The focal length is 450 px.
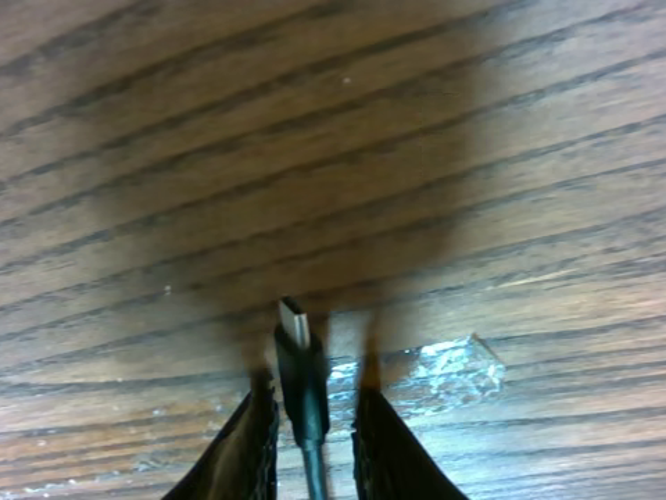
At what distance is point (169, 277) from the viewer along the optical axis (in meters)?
0.085

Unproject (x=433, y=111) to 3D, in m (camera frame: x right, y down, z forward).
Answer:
(0.016, -0.022, 0.072)

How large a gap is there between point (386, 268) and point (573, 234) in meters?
0.034

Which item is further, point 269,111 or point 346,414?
point 346,414

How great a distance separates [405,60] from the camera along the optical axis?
0.224 feet

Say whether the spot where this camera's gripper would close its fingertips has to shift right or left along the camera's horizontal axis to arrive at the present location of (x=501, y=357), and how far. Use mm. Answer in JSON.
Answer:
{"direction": "right", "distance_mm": 36}

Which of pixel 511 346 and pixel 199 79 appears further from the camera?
pixel 511 346

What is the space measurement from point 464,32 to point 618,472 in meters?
0.103

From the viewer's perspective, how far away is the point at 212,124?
73 millimetres

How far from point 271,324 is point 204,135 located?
38mm

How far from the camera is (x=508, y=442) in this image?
0.101 m

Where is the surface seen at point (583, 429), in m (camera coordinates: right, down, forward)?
(0.055, 0.040, 0.099)

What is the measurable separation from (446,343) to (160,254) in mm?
58

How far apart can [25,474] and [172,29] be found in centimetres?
11.0

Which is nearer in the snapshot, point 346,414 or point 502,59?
point 502,59

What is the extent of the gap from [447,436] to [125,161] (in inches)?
3.41

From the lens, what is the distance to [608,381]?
0.094m

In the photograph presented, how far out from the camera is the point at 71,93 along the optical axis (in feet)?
0.232

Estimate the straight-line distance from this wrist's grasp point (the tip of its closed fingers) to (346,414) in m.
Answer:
0.006

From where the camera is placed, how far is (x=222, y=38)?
0.067 meters

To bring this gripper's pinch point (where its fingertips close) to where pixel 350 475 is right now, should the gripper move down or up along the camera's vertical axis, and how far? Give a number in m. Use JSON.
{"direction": "down", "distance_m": 0.019}

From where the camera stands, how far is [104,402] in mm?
98

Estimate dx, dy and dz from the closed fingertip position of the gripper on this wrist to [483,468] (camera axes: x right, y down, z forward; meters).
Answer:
(0.037, 0.016, 0.010)

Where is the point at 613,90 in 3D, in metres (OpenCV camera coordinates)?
(0.044, -0.025, 0.070)

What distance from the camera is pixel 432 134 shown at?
0.073 metres
